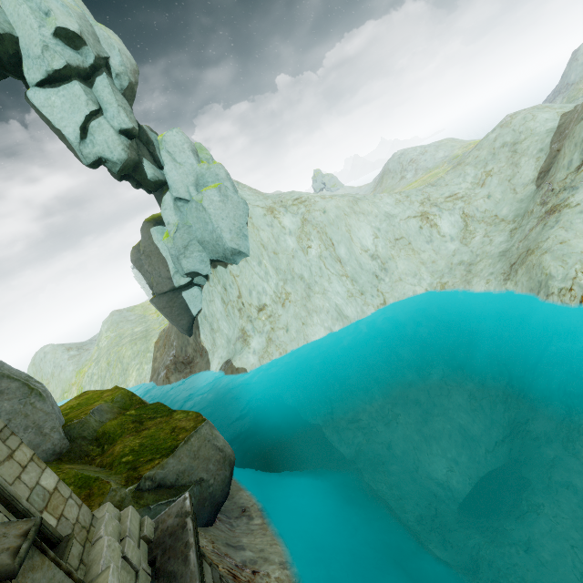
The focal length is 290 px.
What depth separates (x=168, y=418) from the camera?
11.4m

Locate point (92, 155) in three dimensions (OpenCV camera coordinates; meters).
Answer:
(-13.04, -8.92, 19.09)

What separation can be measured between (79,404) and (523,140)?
30.7m

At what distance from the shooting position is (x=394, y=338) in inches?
836

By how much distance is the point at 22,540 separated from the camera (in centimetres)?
319

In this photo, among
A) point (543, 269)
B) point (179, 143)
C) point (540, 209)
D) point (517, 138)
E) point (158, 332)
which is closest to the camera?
point (543, 269)

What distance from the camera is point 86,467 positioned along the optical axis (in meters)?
8.93

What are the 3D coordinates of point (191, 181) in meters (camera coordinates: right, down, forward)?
(-8.19, -9.01, 23.92)

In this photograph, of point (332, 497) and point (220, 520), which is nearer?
point (220, 520)

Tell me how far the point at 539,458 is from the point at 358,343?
11.1 meters

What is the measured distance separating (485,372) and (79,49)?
30802mm

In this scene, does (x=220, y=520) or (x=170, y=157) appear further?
(x=170, y=157)

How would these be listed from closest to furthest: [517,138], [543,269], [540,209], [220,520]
[220,520]
[543,269]
[540,209]
[517,138]

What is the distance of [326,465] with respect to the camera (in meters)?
17.9

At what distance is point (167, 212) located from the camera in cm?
2378

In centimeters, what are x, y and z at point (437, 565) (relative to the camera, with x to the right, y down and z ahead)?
(531, 994, 1059)

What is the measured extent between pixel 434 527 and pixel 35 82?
32.2 metres

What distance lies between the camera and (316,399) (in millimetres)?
21125

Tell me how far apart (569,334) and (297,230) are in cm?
1785

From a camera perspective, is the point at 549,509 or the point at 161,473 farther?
the point at 549,509

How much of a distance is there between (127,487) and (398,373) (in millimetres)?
17168

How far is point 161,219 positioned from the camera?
26.3 m

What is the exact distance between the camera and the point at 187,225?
2412 cm
